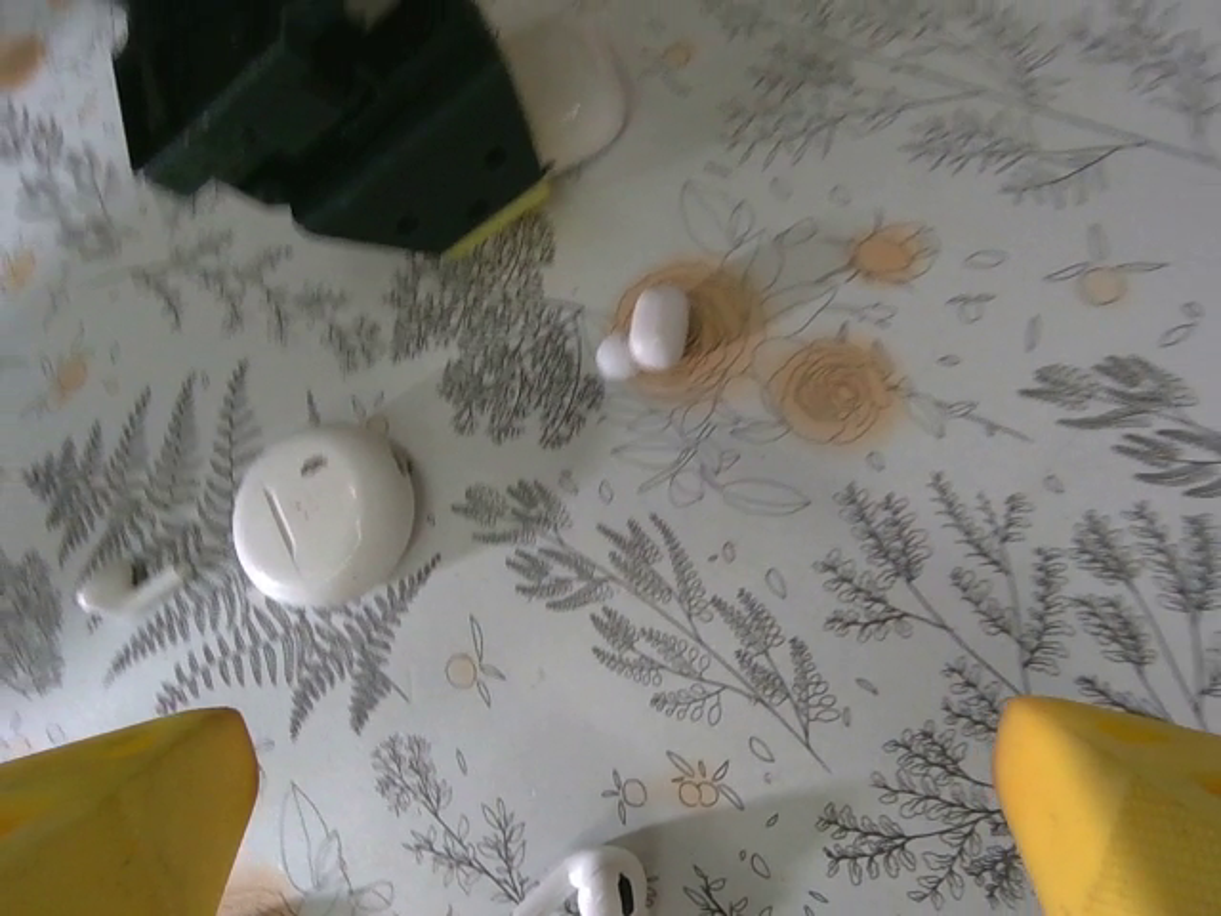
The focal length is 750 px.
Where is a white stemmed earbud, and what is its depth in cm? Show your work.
Location: (121, 590)
Opposite edges: (79, 587), (174, 587)
Apparent span = 174 - 79 = 95 px
True span: about 2.6 cm
Distance = focal length * true span / apparent span = 750 * 2.6 / 95 = 20.5 cm
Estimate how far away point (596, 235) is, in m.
0.211
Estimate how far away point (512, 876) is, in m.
0.172
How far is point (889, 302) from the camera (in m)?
0.183
